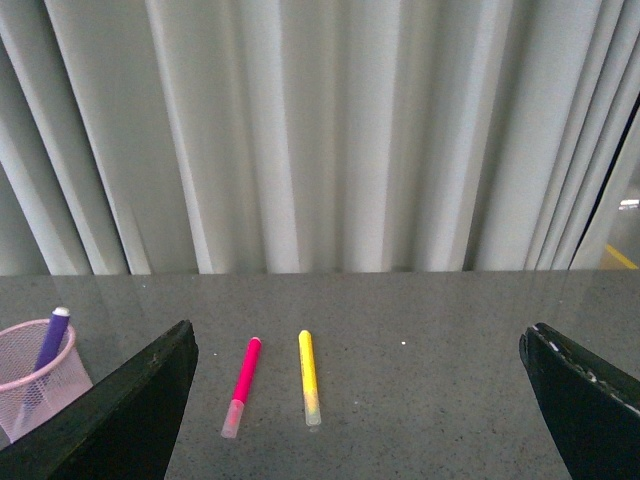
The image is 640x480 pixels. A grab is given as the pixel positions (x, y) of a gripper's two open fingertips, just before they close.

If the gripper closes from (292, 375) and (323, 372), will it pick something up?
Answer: Yes

